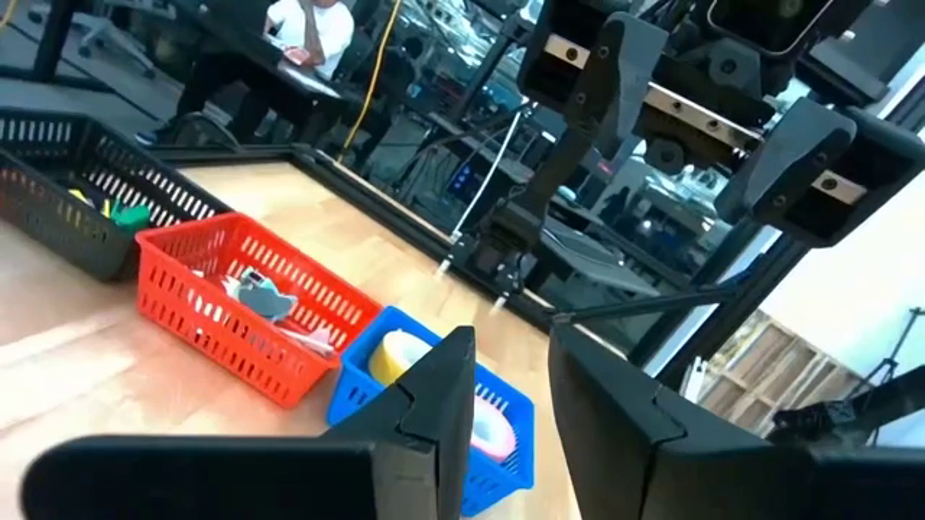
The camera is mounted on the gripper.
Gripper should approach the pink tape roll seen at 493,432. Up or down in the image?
down
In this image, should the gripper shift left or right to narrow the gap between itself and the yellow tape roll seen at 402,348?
left
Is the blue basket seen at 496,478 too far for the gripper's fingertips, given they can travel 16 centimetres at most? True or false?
true
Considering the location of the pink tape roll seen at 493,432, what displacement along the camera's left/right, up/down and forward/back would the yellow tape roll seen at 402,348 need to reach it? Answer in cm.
7 centimetres to the right, 6 centimetres down and 2 centimetres back
